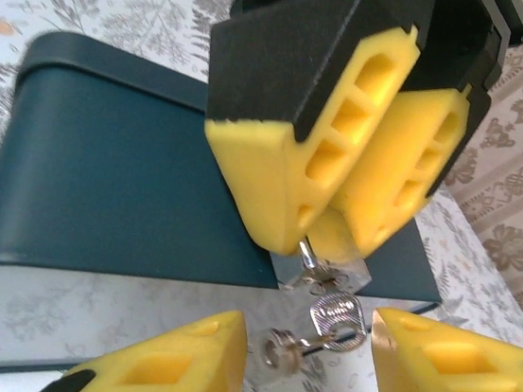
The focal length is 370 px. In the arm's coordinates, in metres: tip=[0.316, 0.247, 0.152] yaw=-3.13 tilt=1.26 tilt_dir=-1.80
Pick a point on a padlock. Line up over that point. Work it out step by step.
Padlock: pixel (291, 270)
Spot straight below the gripper: (290, 337)
Gap right in the picture ≈ -0.007 m
Gap up in the picture ≈ 0.013 m
Picture right, in the arm's axes = (cos(yaw), sin(yaw)) = (cos(-3.13), sin(-3.13)) = (-1.000, -0.012)
Picture up, in the arm's axes = (-sin(yaw), cos(yaw)) = (0.012, -1.000)
Move = gap right * picture right + gap up * picture up = -0.007 * (-1.000, -0.012) + 0.013 * (0.012, -1.000) = (0.007, -0.013) m
Goal = tip + move = (0.316, 0.247) + (0.007, -0.013) = (0.323, 0.234) m
Distance to move = sqrt(0.007^2 + (-0.013)^2) = 0.015 m
Lined up to begin with (within 0.02 m)? 0.015 < 0.02, so yes
